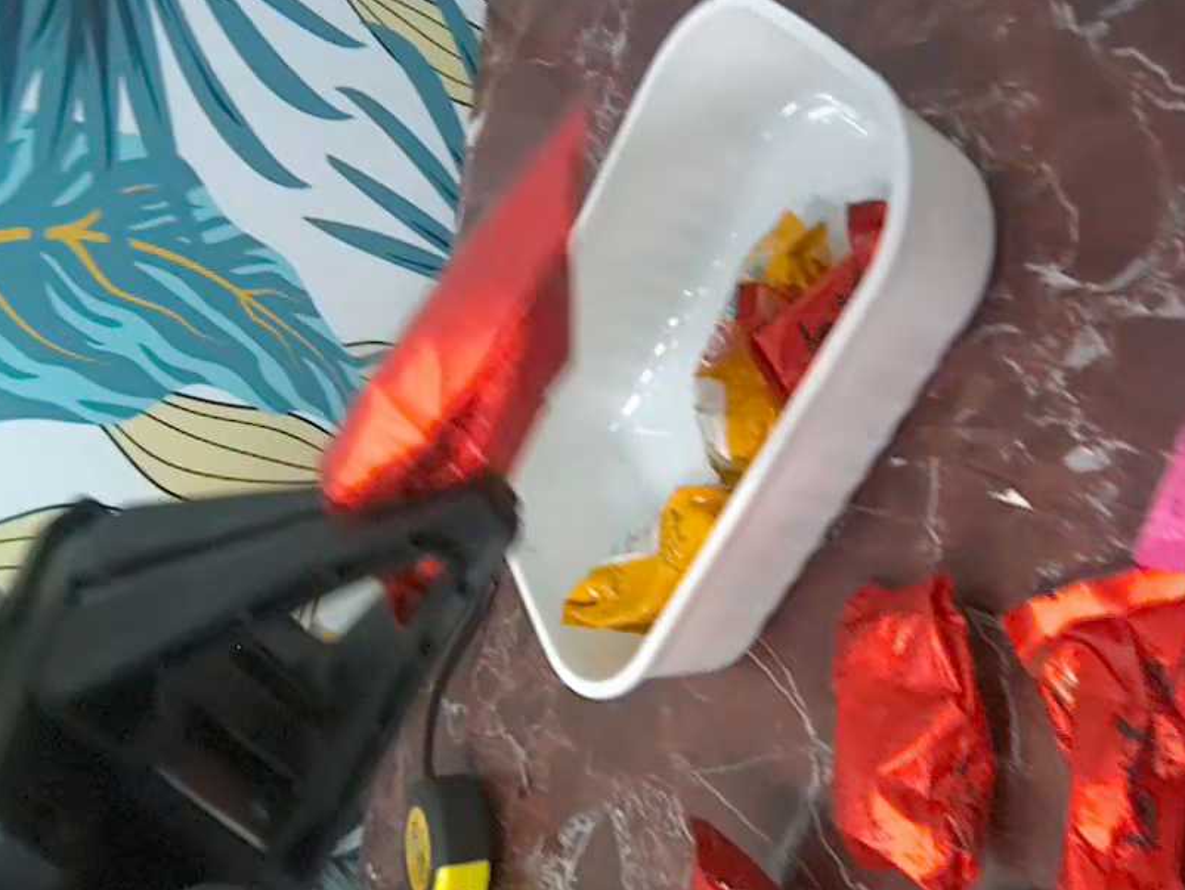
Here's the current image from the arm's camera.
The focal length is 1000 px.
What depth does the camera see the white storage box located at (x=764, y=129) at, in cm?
About 43.1 cm
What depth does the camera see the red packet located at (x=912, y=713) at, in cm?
About 30.4 cm
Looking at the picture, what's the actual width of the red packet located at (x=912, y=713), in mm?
About 47 mm
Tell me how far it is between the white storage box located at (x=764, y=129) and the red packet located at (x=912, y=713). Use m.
About 0.234 m
